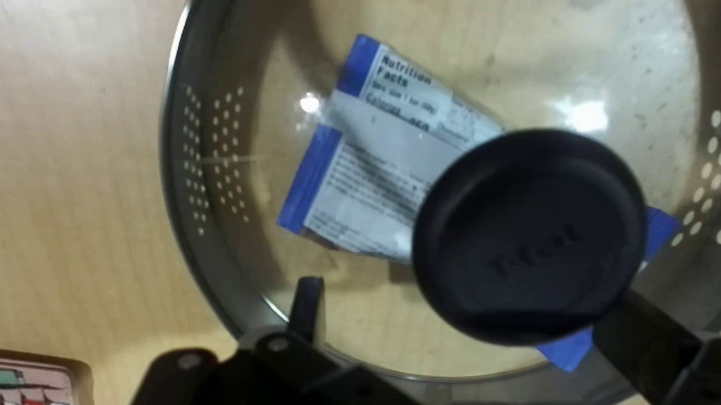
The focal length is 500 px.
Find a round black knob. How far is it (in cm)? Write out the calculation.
Position in the image: (530, 232)
Edge pixels: (491, 139), (568, 335)
Size in pixels = √((568 − 491)² + (335 − 139)²) = 211 px
True size ≈ 5.5 cm
Depth = focal length × true size / size in pixels = 500 × 5.5 / 211 = 13.0 cm
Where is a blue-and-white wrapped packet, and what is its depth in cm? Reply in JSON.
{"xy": [380, 158], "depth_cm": 17.2}
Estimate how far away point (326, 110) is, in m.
0.174
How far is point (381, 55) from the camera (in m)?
0.167
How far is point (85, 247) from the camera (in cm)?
20.2
